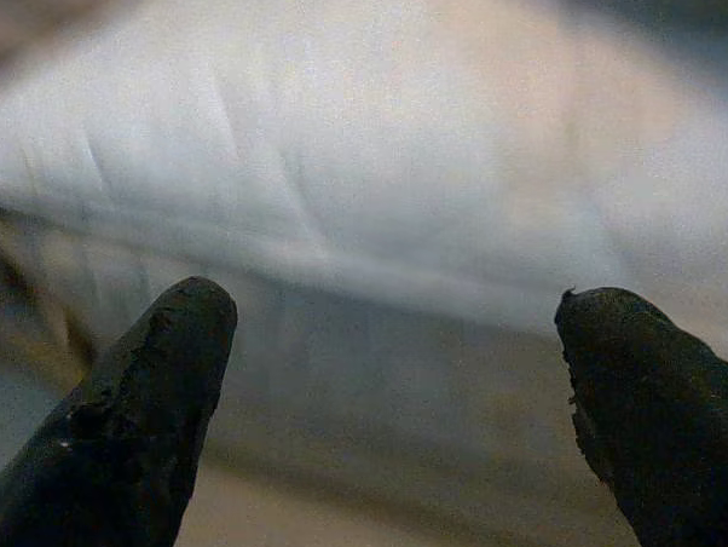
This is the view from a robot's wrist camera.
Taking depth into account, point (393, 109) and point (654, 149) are 5.6 inches apart.
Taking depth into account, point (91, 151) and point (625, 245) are 14.9 inches apart.
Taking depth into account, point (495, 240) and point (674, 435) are 7.1 inches apart.
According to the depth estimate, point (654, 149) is 9.1 inches from the camera.
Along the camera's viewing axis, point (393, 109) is 11.6 inches out.
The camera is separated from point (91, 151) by 15.0 inches.
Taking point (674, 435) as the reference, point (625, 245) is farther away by 6.0 inches.
